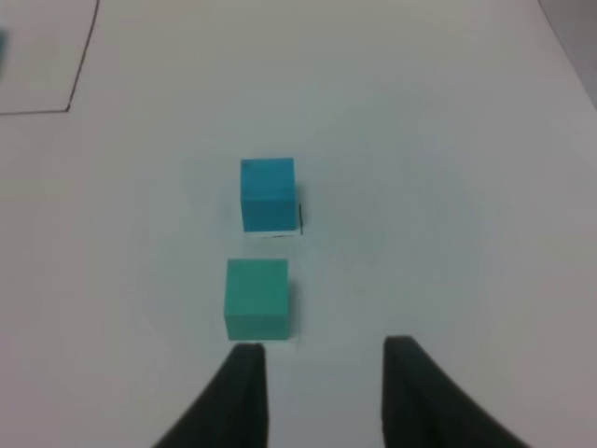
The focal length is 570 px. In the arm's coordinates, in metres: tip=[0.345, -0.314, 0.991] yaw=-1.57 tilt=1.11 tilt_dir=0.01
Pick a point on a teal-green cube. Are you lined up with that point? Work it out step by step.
Teal-green cube: at (256, 299)
Going straight down, the gripper lands: below the image
Gap right in the image ~ -0.027 m
Gap up in the image ~ 0.145 m
Image right, in the arm's axes = (cos(yaw), sin(yaw)) = (cos(-1.57), sin(-1.57)) = (0.001, -1.000)
Image up, in the arm's axes = (-sin(yaw), cos(yaw)) = (1.000, 0.001)
Move = gap right * image right + gap up * image up = -0.027 * (0.001, -1.000) + 0.145 * (1.000, 0.001) = (0.145, 0.027) m
New position = tip + move = (0.345, -0.314) + (0.145, 0.027) = (0.490, -0.287) m
Length of the move = sqrt(0.145**2 + 0.027**2) = 0.147 m
Lined up (within 0.02 m)? 0.147 >= 0.02, so no
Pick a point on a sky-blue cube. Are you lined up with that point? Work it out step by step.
Sky-blue cube: at (269, 193)
Going straight down, the gripper lands: below the image
Gap right in the image ~ -0.020 m
Gap up in the image ~ 0.230 m
Image right, in the arm's axes = (cos(yaw), sin(yaw)) = (cos(-1.57), sin(-1.57)) = (0.001, -1.000)
Image up, in the arm's axes = (-sin(yaw), cos(yaw)) = (1.000, 0.001)
Move = gap right * image right + gap up * image up = -0.020 * (0.001, -1.000) + 0.230 * (1.000, 0.001) = (0.230, 0.020) m
New position = tip + move = (0.345, -0.314) + (0.230, 0.020) = (0.575, -0.294) m
Length of the move = sqrt(0.230**2 + 0.020**2) = 0.231 m
Lined up (within 0.02 m)? 0.231 >= 0.02, so no
